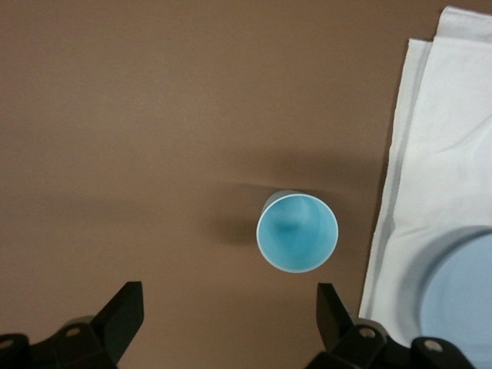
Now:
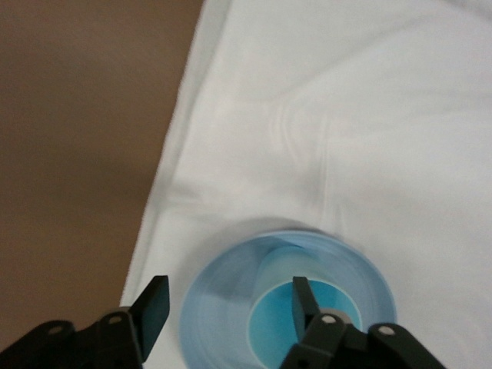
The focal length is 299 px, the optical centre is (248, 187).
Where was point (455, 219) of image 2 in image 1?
out of view
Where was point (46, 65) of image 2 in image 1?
[292, 160]
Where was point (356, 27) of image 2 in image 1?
out of view
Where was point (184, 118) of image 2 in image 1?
[392, 173]
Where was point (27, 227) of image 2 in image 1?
[285, 277]
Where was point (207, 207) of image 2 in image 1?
[417, 231]
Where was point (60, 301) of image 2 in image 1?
[313, 328]
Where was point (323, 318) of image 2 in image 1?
on the gripper
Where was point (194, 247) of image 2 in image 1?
[410, 262]
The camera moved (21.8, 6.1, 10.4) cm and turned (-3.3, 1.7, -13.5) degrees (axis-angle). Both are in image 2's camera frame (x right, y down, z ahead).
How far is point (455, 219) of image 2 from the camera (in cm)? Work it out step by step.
In image 1: out of view, so can't triangulate
Depth by eye ≈ 27.0 cm
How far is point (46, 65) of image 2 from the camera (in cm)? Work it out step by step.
In image 1: (292, 160)
Lens distortion: small
Corrected for the turn = (292, 160) rotated by (3.3, -1.7, 13.5) degrees = (290, 153)
Parallax in x = 290 - 46 = 244 px
Pixels from centre = 290 - 248 = 42 px
Depth = (focal length × move right - pixels from centre × move ahead) / parallax = (299 × 21.8 - 42 × 10.4) / 244 = (6518.2 - 436.8) / 244 = 6081.4 / 244 = 24.9 cm
